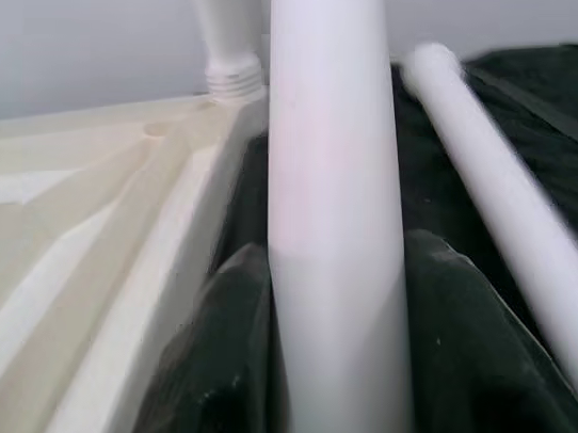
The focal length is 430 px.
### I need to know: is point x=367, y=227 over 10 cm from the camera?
No

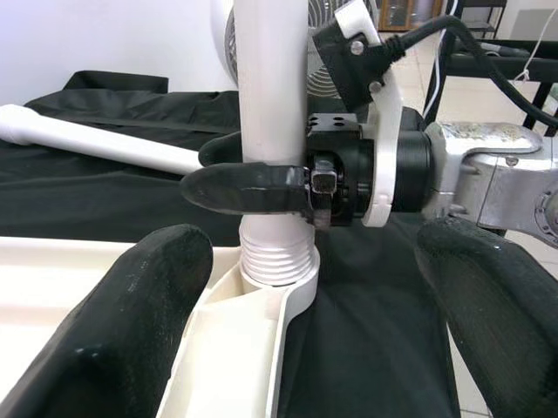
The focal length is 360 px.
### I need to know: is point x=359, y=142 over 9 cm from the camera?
Yes

